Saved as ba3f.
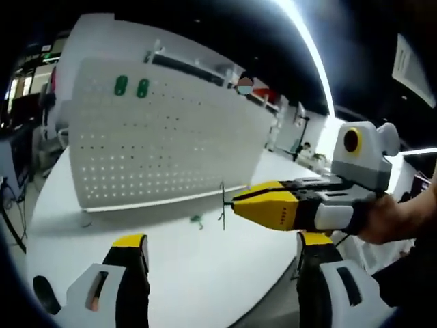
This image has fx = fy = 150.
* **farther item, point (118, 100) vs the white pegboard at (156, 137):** white pegboard at (156, 137)
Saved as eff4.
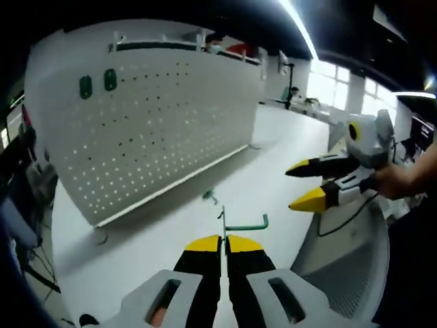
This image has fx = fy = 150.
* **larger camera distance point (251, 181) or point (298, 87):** point (298, 87)
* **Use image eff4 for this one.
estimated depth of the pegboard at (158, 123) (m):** 0.300
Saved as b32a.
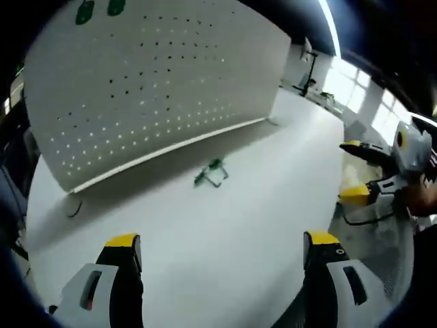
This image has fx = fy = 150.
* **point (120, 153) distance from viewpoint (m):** 0.232
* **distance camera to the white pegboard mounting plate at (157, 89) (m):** 0.212
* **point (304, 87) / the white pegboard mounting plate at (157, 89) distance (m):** 2.145
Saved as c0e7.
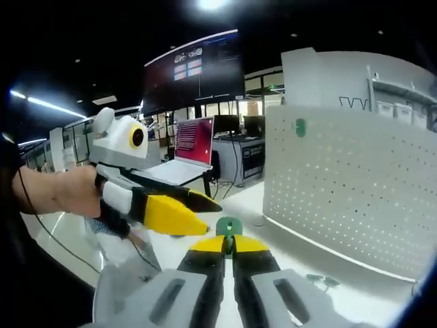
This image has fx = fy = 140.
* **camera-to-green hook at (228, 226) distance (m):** 0.128
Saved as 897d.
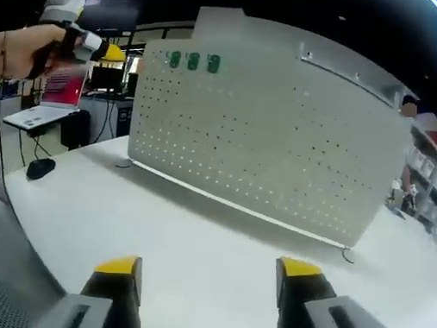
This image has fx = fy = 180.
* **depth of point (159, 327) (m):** 0.142
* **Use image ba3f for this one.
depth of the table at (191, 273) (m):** 0.235
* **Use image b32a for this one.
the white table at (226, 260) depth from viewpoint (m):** 0.173
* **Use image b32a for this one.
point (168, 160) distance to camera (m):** 0.298
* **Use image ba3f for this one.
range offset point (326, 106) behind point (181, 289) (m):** 3.735
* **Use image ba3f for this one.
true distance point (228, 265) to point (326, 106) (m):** 5.865
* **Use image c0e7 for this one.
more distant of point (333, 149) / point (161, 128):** point (161, 128)
